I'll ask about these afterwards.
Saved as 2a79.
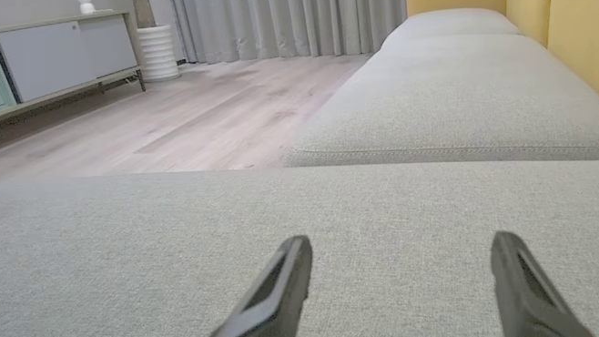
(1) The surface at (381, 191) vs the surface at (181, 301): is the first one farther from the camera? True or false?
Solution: true
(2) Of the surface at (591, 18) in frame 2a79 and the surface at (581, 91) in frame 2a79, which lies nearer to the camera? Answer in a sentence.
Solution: The nearer one is the surface at (581, 91) in frame 2a79.
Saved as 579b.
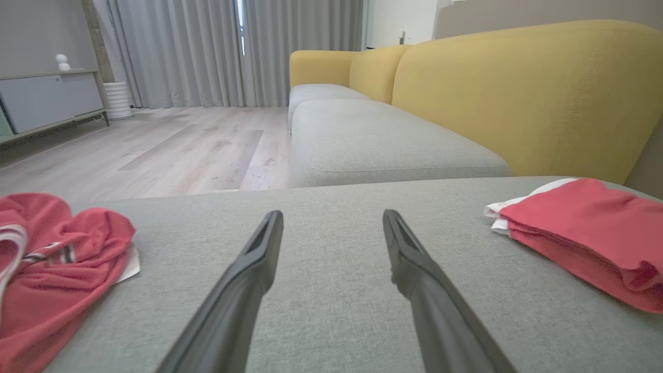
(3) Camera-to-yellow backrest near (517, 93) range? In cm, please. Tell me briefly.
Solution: Looks like 67.2 cm.
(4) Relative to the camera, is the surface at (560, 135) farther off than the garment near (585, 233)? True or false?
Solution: true
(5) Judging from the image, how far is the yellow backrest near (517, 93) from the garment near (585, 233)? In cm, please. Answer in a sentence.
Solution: They're about 63.8 cm apart.
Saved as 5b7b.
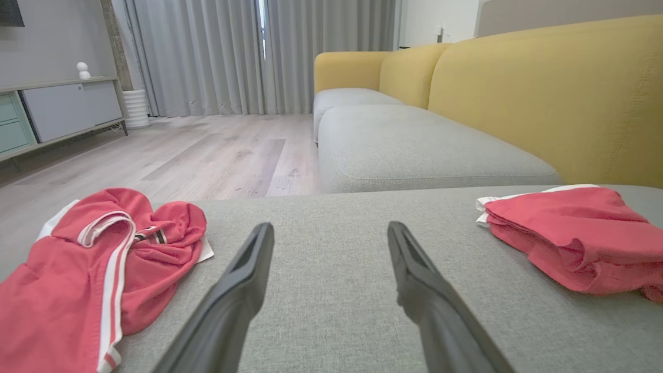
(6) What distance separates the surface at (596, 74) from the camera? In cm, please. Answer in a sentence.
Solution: Its depth is about 65.7 cm.
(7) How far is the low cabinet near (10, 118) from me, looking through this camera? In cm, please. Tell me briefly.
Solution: 153.4 cm.
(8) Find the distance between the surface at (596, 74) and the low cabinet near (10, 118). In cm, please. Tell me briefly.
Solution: approx 256.2 cm
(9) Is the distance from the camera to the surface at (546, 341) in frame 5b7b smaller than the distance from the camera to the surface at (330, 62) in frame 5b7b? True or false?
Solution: true
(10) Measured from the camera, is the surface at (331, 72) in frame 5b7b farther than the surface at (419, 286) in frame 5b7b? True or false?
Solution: true
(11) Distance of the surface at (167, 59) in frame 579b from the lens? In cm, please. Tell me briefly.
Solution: 302.9 cm or so.
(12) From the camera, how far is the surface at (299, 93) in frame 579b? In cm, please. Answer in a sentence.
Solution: The surface at (299, 93) in frame 579b sits about 195.7 cm away.
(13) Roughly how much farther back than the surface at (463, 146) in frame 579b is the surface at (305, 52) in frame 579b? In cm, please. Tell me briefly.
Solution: Estimated 186.5 cm.
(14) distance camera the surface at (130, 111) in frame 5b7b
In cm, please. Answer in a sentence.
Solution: The camera is 278.1 cm from the surface at (130, 111) in frame 5b7b.
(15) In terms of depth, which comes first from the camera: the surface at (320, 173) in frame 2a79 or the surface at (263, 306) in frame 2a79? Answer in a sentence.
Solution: The surface at (263, 306) in frame 2a79 is in front.
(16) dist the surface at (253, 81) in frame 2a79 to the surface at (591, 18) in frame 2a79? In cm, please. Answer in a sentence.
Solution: That's roughly 240.1 cm.
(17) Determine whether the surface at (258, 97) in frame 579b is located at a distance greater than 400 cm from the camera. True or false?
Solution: false
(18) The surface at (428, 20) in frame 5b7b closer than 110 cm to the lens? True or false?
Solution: false
